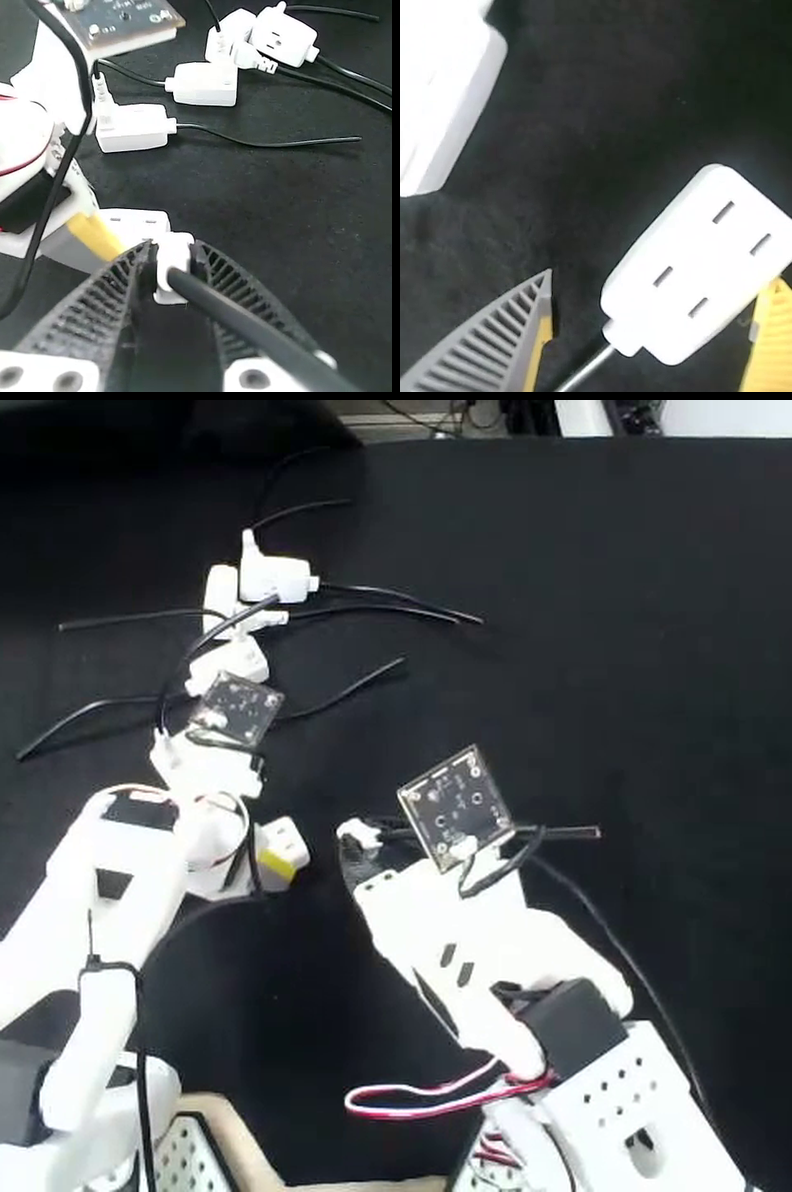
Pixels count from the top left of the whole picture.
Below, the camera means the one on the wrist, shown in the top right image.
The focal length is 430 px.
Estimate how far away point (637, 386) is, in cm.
13.6
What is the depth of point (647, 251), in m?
0.113
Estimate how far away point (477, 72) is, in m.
0.110
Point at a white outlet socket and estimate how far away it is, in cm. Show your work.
Location: (703, 264)
Endpoints: (622, 354), (764, 196)
Apparent span = sqrt((764 - 622)**2 + (354 - 196)**2) = 212 px
Real span ~ 5.6 cm
Distance = focal length * real span / apparent span = 430 * 5.6 / 212 = 11.4 cm
